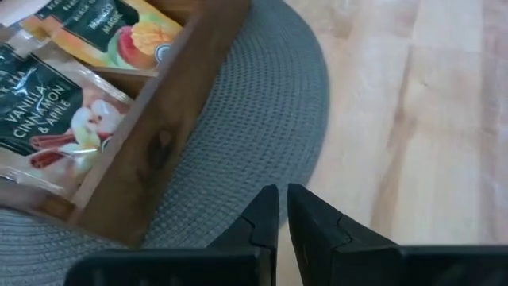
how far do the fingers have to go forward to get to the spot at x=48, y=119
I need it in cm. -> approximately 2.4 cm
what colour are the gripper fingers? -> black
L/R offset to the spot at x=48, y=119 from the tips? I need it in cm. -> 11.2 cm to the left
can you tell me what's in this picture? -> a brown box with some printed packets in it sits on a round woven mat on a light wooden table, with a black gripper at the bottom edge.
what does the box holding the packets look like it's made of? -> it looks like it's made of wood.
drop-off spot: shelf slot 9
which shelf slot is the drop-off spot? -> the drop-off spot is shelf slot 9.
